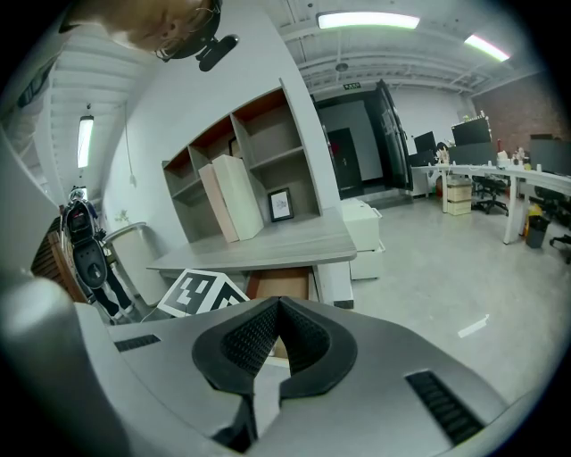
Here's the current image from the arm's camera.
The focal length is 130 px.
How much farther off is the white cabinet at (x=368, y=224) than pixel (x=281, y=211)? Round it.
19 cm
Taking depth into account, what's the distance between pixel (x=283, y=245) and pixel (x=291, y=223)? Round it.
21 cm
Along the viewing direction, how far away is pixel (x=320, y=236)? Round it.
34 cm
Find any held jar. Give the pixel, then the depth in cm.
I can't find the held jar in this picture.
